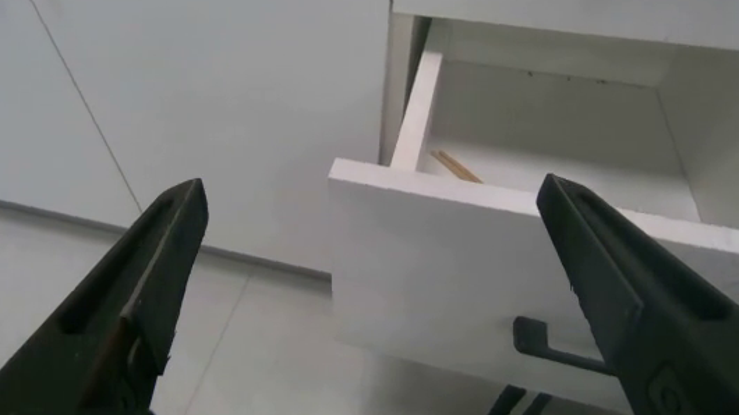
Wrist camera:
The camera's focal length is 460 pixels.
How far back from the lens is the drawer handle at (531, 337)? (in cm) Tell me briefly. 30.9 cm.
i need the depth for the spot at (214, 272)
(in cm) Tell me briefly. About 83.4 cm from the camera.
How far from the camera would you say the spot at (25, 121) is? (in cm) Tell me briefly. About 59.0 cm.
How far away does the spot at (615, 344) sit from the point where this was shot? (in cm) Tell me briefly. About 9.8 cm.
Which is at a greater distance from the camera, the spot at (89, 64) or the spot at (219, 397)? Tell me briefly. The spot at (219, 397), by depth.
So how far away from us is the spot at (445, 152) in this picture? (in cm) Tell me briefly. That's 53.1 cm.
